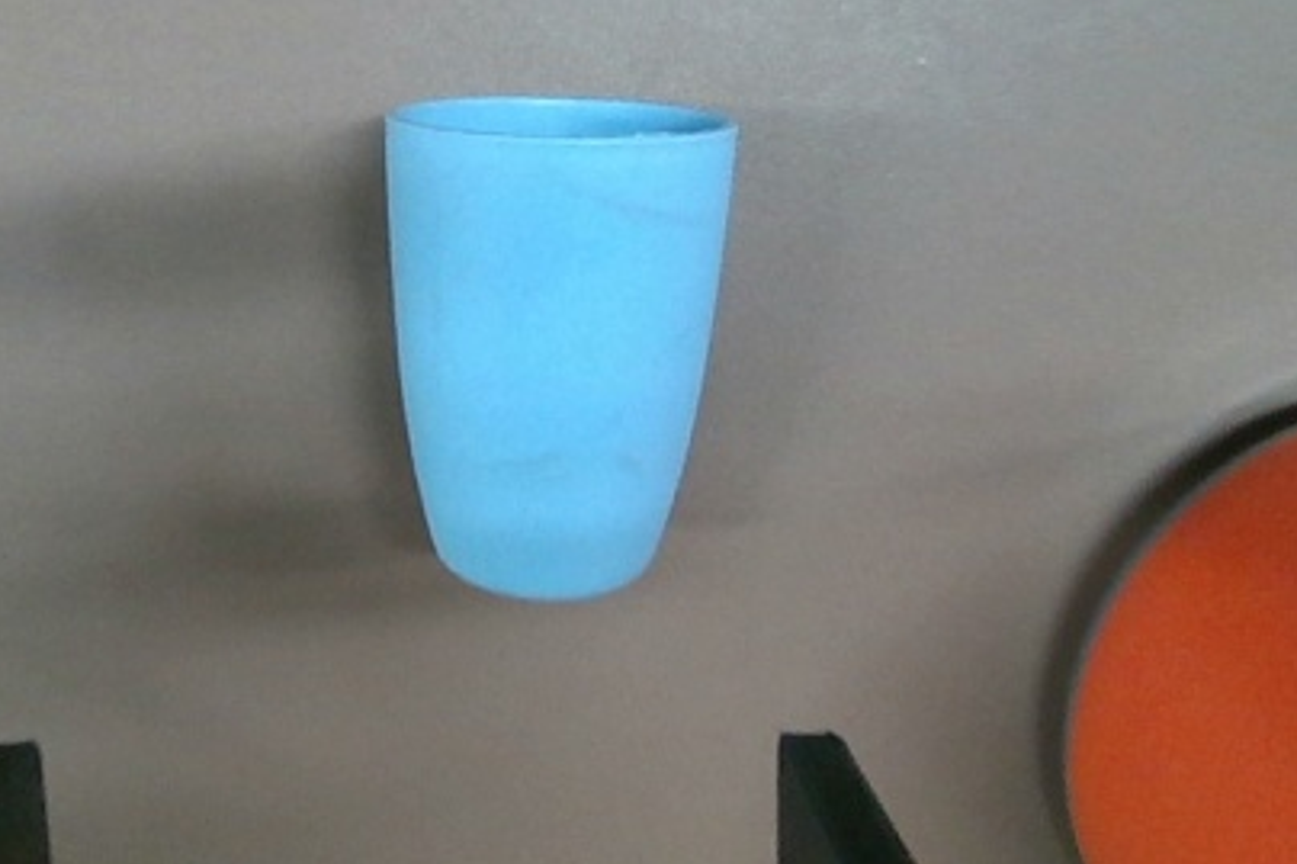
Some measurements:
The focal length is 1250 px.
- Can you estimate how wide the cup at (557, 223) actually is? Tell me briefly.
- In reality, the cup at (557, 223) is 68 mm wide.
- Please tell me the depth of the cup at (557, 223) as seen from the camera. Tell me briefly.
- From the lens, the cup at (557, 223) is about 248 mm away.
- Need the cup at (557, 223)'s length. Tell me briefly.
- The longest measurement of the cup at (557, 223) is around 117 mm.
